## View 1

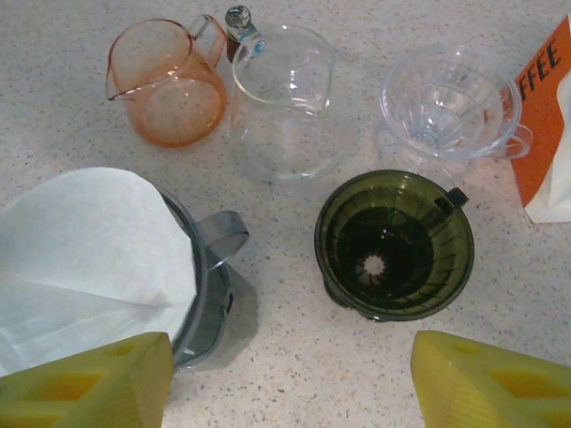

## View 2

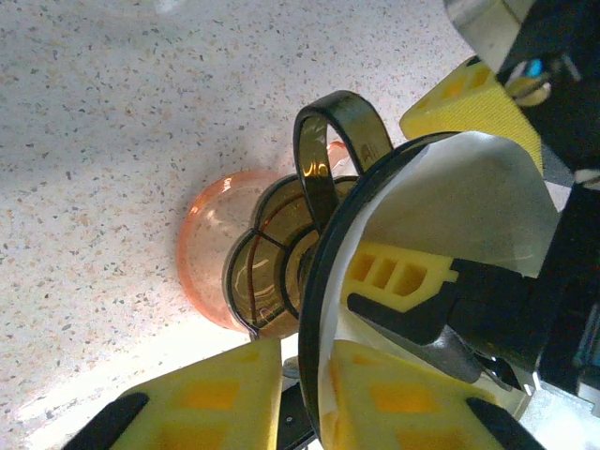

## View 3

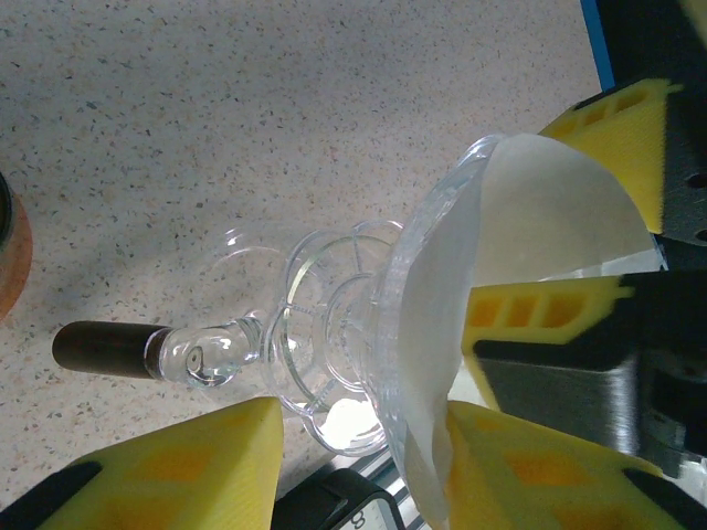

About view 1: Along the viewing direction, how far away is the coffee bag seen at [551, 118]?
The distance between the lens and the coffee bag seen at [551, 118] is 0.284m.
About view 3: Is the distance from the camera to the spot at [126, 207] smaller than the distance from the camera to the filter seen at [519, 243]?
no
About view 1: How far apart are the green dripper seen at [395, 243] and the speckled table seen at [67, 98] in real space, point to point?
The Euclidean distance from the green dripper seen at [395, 243] to the speckled table seen at [67, 98] measures 0.387m.
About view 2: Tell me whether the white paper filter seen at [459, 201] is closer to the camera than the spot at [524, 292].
no
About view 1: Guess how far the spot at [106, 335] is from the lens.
Seen from the camera, the spot at [106, 335] lies at a depth of 0.160m.
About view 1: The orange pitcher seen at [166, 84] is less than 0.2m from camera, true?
no
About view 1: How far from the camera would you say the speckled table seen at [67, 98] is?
The speckled table seen at [67, 98] appears at a camera distance of 0.412m.
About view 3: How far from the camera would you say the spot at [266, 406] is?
The estimated depth of the spot at [266, 406] from the camera is 0.083m.
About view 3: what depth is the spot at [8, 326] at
The spot at [8, 326] has a depth from the camera of 0.201m.
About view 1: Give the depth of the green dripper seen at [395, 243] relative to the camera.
The camera sees the green dripper seen at [395, 243] at a depth of 0.306m.
